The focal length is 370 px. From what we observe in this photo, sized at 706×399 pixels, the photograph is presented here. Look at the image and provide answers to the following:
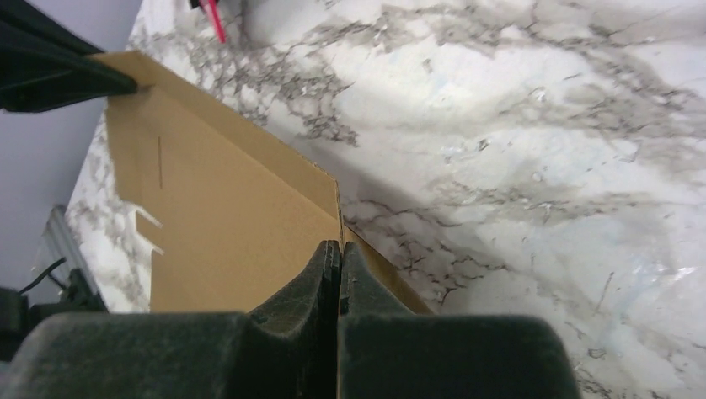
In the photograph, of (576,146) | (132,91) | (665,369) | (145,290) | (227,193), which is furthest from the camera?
(145,290)

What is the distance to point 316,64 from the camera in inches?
13.76

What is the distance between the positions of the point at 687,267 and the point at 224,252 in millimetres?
272

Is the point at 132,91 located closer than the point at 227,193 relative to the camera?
No

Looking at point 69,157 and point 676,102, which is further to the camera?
point 69,157

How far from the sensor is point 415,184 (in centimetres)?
27.1

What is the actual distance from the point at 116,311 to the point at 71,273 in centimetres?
17.5

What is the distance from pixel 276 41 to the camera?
0.39 meters

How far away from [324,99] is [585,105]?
20.8 centimetres

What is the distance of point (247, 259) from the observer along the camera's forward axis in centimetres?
24.5

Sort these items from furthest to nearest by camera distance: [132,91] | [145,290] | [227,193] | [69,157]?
1. [69,157]
2. [145,290]
3. [132,91]
4. [227,193]

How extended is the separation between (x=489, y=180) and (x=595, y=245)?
71 millimetres

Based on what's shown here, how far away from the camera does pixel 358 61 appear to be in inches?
12.60

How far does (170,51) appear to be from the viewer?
0.53m

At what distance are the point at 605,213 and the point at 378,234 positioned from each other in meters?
0.15

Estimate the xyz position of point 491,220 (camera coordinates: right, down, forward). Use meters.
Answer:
(0.090, 0.013, 0.236)

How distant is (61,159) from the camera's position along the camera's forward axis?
2.244 feet

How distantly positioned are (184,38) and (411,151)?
41.0cm

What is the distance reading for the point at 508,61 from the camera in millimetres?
244

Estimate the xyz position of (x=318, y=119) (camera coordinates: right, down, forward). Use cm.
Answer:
(-3.2, -7.3, 33.8)

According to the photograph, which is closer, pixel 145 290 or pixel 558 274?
pixel 558 274

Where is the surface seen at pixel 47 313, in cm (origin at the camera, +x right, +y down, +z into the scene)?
(-42.7, 16.0, 50.7)

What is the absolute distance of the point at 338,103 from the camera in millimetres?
326
